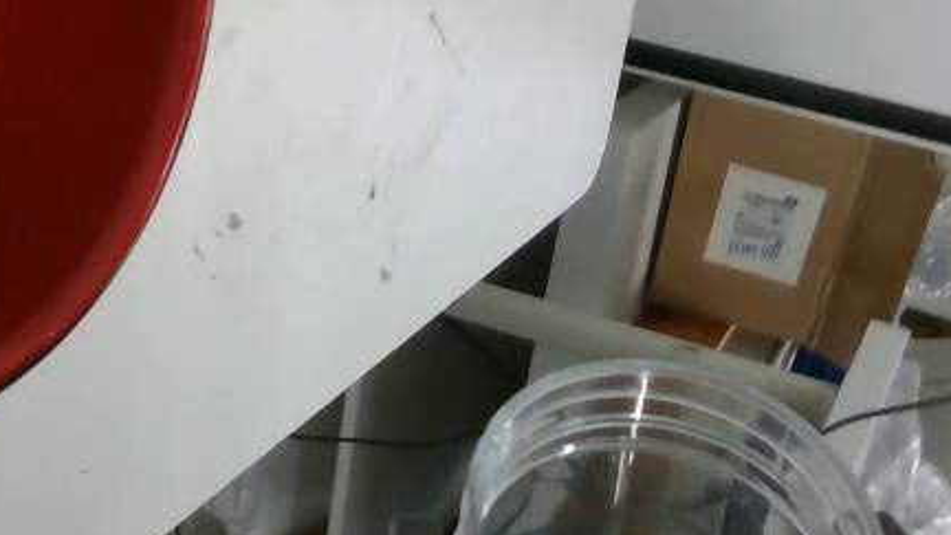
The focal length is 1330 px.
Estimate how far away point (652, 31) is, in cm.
114.1
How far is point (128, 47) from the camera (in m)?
0.28
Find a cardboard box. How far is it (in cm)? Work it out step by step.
Location: (795, 216)
Edge pixels: (673, 198), (911, 263)
Size in pixels = sqrt((911 - 673)^2 + (263 - 198)^2) = 247 px
Physical size ≈ 23.7 cm
Distance from the camera = focal length * physical size / size in pixels = 1330 * 23.7 / 247 = 127.6 cm
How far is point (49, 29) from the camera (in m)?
0.28
